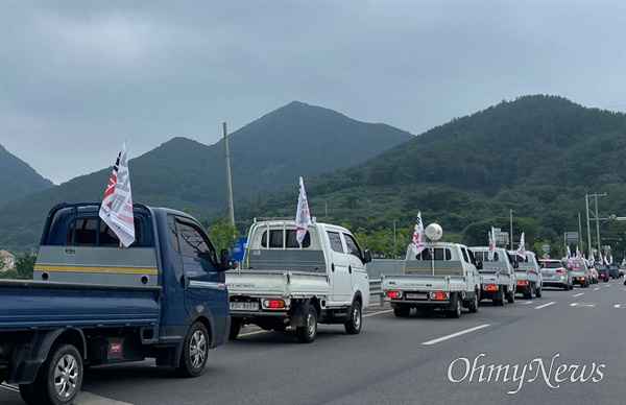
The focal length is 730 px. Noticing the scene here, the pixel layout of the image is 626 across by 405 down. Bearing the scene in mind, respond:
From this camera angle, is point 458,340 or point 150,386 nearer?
point 150,386

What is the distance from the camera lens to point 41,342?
7051mm

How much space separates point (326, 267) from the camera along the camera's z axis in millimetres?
15328

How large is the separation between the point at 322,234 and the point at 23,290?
9419mm

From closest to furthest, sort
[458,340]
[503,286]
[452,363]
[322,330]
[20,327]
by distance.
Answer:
[20,327]
[452,363]
[458,340]
[322,330]
[503,286]

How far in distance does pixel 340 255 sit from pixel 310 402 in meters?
8.06

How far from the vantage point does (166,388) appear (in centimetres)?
886

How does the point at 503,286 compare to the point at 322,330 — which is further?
the point at 503,286

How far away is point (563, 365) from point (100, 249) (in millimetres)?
7132

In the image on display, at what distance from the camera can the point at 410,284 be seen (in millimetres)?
20703

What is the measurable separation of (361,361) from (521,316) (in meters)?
11.5

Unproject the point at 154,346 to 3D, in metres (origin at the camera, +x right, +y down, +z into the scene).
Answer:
(-1.97, 1.79, 9.05)

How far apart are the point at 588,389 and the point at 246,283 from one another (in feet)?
21.3

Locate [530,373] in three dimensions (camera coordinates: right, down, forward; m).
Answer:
(3.15, 2.47, 10.52)

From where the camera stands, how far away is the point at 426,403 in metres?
8.16

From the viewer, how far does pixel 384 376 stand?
33.1 feet

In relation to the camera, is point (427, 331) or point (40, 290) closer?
point (40, 290)

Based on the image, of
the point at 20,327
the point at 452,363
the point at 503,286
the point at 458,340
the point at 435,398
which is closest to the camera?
the point at 20,327

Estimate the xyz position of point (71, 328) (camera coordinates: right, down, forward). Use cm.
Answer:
(-248, 129, 746)

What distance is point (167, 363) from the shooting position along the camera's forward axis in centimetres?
935

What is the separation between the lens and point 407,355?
1243 centimetres

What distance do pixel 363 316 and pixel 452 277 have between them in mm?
3012

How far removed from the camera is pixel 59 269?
9500 millimetres
